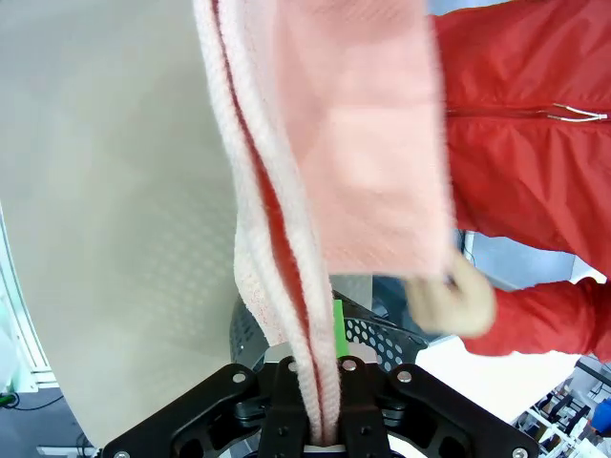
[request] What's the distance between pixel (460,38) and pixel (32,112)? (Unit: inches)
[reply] 23.6 inches
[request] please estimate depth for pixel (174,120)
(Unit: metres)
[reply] 0.434 metres
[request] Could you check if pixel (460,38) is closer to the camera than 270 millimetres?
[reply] No
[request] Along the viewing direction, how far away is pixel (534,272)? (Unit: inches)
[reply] 91.3 inches
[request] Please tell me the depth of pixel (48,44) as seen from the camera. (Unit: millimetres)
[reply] 332 millimetres
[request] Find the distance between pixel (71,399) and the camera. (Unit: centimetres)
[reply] 46.9 centimetres
